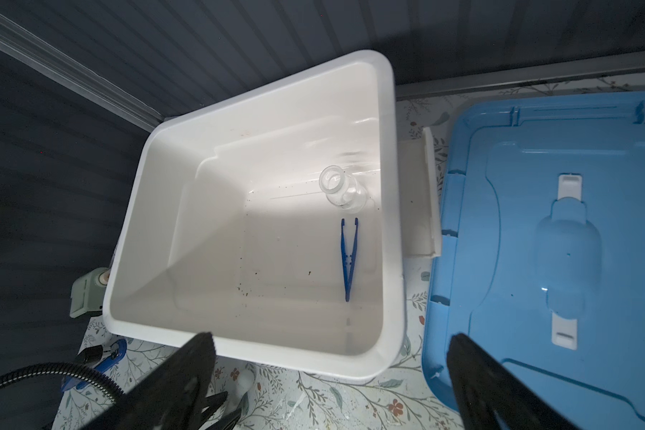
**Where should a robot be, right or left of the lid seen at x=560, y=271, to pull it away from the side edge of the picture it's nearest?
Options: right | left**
left

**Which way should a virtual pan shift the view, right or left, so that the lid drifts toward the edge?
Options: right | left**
left

